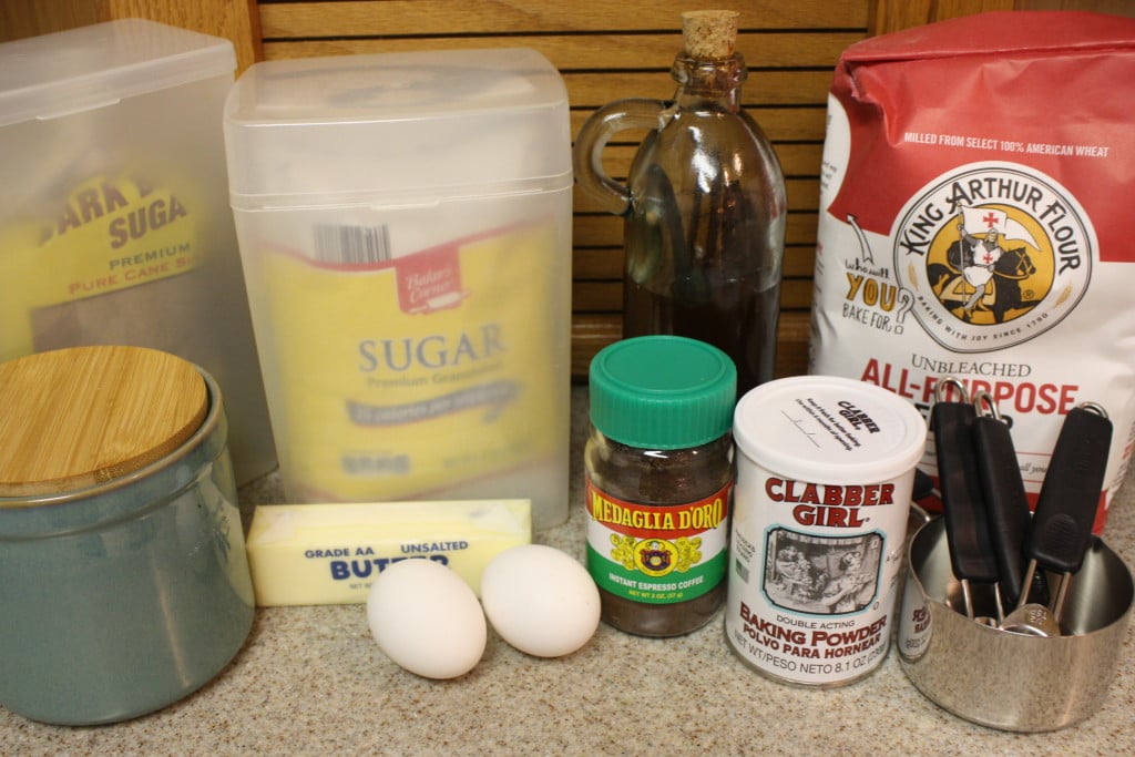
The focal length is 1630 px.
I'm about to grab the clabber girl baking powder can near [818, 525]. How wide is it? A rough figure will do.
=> about 65 mm
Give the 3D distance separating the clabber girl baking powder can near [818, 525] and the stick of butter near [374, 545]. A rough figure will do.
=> about 189 mm
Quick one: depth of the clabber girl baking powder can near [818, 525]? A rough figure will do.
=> about 610 mm
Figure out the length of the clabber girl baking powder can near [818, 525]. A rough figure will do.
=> about 118 mm
